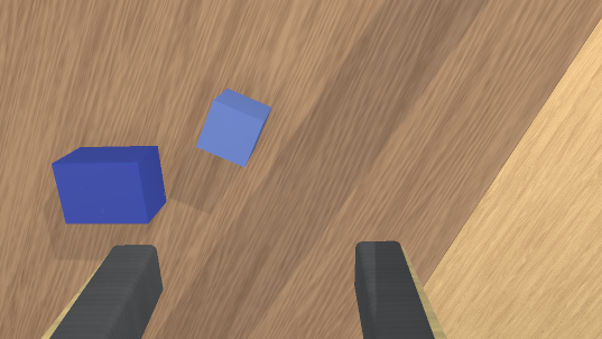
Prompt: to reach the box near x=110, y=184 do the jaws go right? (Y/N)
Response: N

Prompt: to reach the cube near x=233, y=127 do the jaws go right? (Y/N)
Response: N

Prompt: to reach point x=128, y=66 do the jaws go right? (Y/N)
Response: N

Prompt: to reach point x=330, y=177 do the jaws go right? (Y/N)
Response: Y

